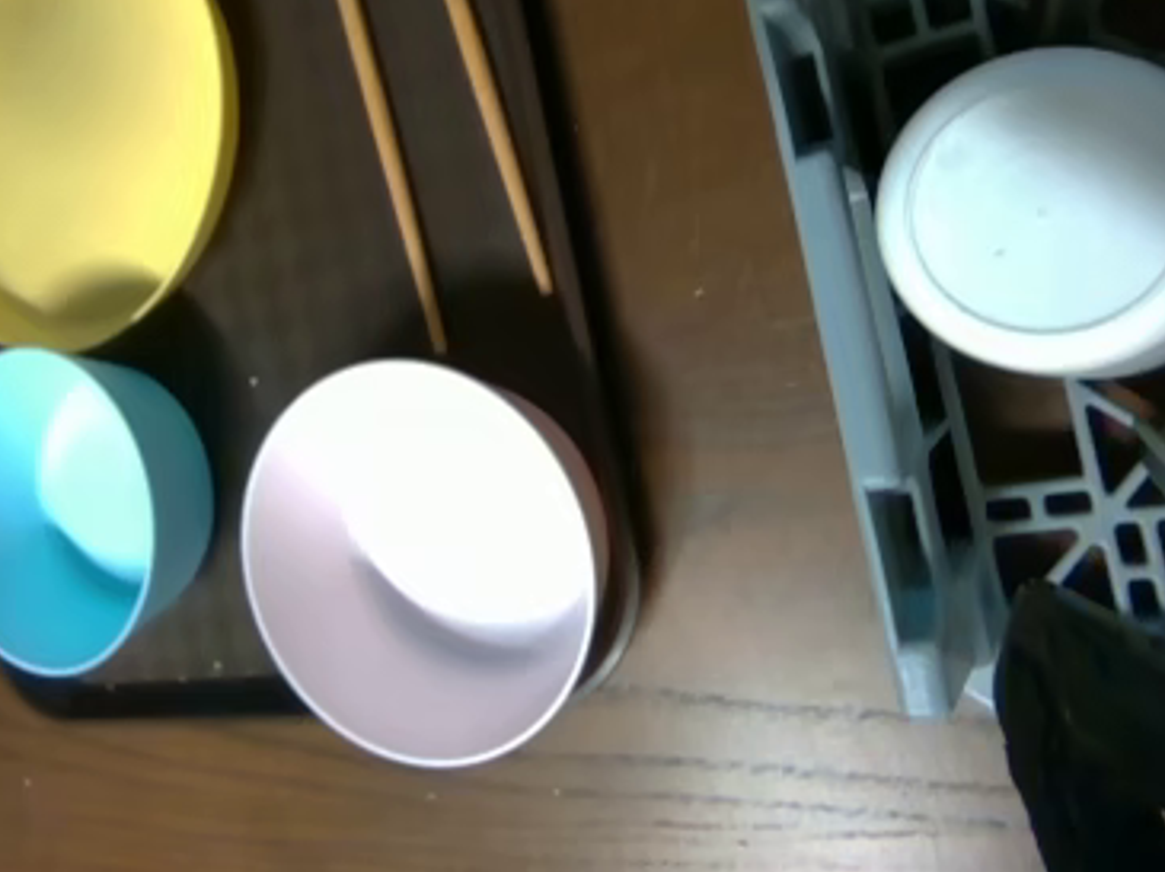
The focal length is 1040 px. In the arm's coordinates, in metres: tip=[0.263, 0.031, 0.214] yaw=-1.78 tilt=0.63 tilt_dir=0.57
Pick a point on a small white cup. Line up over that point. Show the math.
Small white cup: pixel (1074, 209)
Spot straight below the gripper: (833, 426)
Offset right in the picture ≈ 0.055 m
Offset up in the picture ≈ 0.053 m
Picture right, in the arm's axes = (cos(yaw), sin(yaw)) = (cos(-1.78), sin(-1.78)) = (-0.208, -0.978)
Picture up, in the arm's axes = (-sin(yaw), cos(yaw)) = (0.978, -0.208)
Move = offset right × picture right + offset up × picture up = 0.055 × (-0.208, -0.978) + 0.053 × (0.978, -0.208) = (0.040, -0.065) m
Goal = tip + move = (0.263, 0.031) + (0.040, -0.065) = (0.303, -0.034) m
Distance to move = √(0.040² + (-0.065)²) = 0.076 m
Lined up to begin with (within 0.02 m)? 0.076 ≥ 0.02, so no
